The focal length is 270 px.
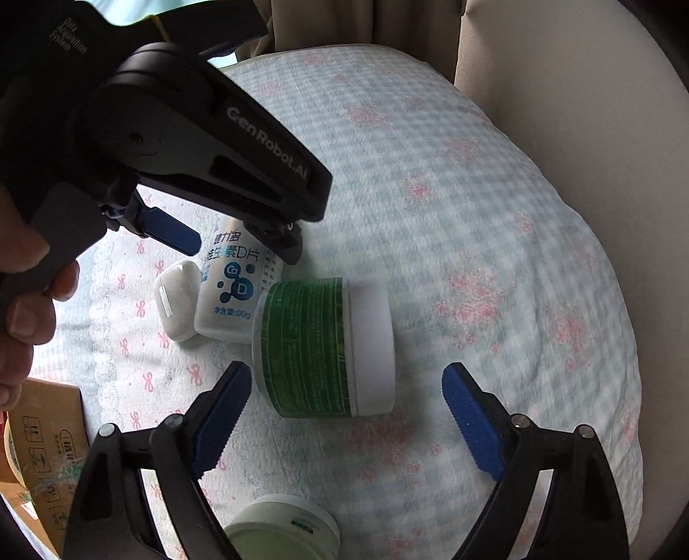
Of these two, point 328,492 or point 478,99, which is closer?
point 328,492

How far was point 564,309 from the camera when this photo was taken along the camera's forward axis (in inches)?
6.08

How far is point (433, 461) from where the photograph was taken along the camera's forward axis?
13.0 cm

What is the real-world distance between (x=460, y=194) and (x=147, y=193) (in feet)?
1.007

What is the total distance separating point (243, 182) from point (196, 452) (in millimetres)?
91

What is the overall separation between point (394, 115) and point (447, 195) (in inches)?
4.90

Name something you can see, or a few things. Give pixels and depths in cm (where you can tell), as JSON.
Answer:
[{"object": "green-labelled jar", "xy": [327, 349], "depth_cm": 9.5}, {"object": "pale green lidded pot", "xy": [284, 530]}, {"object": "cardboard box", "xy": [48, 452]}]

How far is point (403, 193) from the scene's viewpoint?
0.628 ft

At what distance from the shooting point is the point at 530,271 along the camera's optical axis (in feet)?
0.541

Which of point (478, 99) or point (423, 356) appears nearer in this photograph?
point (423, 356)

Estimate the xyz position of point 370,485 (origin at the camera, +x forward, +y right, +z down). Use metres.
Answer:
(0.128, 0.015, 0.114)

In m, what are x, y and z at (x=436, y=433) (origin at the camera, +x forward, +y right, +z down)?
(0.136, 0.055, 0.083)

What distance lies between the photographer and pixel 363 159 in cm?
20.6

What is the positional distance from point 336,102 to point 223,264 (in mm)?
238

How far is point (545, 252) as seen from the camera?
0.172 metres

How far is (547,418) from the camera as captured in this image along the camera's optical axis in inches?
5.07

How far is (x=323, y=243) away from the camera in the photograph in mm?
179

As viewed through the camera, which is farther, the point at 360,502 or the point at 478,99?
the point at 478,99
